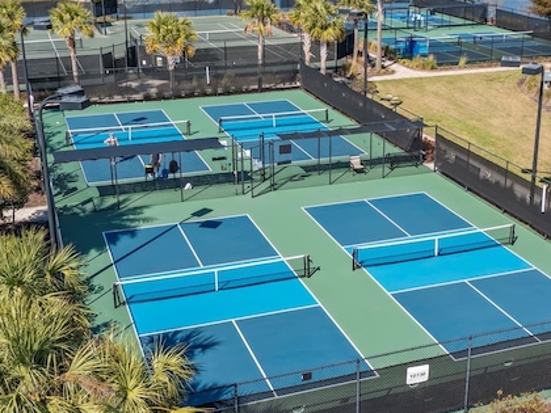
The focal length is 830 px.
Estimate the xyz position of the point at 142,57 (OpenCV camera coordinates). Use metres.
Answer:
(-7.75, -8.72, 48.21)

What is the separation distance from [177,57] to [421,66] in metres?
14.9

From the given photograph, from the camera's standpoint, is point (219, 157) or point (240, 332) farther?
point (219, 157)

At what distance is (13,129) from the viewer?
21.5 metres

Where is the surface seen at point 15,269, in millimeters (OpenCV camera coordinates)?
(-4785, 1155, 15398)

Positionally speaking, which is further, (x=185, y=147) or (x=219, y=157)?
(x=219, y=157)

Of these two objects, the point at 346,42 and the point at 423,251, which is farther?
the point at 346,42

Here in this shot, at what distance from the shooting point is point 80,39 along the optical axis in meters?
57.3

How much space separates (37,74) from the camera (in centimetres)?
4625

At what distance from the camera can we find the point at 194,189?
30.3 m

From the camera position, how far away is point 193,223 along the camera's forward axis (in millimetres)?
27562

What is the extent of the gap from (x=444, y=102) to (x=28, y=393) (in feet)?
112

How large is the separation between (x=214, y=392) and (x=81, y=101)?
26.6 feet

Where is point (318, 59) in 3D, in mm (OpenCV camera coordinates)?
(2623, -9041, 50511)

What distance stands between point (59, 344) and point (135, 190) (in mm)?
17927

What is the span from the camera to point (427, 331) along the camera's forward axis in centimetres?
2051

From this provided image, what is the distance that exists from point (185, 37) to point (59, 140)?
404 inches

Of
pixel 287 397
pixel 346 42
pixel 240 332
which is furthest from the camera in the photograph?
pixel 346 42

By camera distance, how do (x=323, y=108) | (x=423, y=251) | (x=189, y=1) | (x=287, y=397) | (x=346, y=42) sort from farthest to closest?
(x=189, y=1) > (x=346, y=42) > (x=323, y=108) > (x=423, y=251) > (x=287, y=397)

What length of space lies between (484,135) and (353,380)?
903 inches

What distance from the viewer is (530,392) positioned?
17370 mm

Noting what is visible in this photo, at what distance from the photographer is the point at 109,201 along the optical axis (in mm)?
29474

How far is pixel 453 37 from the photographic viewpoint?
194ft
